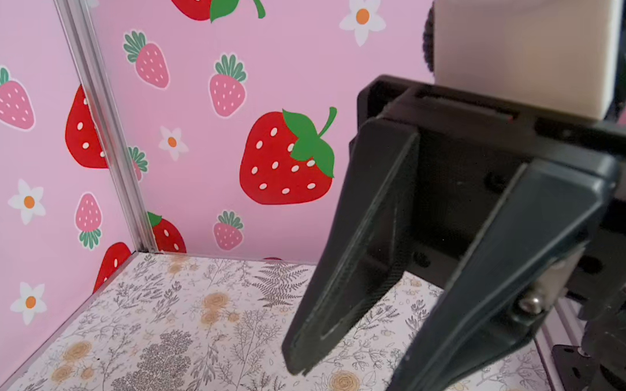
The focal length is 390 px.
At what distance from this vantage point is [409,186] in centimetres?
14.3

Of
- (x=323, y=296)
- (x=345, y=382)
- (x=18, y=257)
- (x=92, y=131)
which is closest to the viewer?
(x=323, y=296)

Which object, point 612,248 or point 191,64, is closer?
point 612,248

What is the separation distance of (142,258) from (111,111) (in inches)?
10.65

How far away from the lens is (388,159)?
130mm

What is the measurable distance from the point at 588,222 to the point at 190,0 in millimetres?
657

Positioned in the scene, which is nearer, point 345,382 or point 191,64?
point 345,382

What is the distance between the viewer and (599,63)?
0.375 ft

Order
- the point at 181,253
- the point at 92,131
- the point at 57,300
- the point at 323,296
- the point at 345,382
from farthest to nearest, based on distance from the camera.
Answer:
the point at 181,253 > the point at 92,131 > the point at 57,300 > the point at 345,382 > the point at 323,296

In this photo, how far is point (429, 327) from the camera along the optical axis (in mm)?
99

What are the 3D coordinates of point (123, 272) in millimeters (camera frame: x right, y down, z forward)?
(-375, 143, 723)

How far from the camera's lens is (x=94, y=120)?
72.4 centimetres

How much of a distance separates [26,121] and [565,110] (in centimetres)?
69.9

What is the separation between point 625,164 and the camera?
4.60 inches

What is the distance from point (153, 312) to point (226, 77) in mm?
387

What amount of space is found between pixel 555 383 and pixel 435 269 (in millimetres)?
426

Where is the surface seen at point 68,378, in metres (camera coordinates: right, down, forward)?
(-0.348, 0.242, 0.497)

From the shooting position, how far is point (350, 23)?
60.0 cm

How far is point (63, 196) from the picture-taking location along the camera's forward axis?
64.5 cm

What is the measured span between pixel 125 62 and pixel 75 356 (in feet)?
1.550

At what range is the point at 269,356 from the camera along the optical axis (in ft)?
1.704

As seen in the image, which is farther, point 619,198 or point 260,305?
point 260,305

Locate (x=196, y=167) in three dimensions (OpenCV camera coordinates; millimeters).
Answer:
(-231, -47, 751)
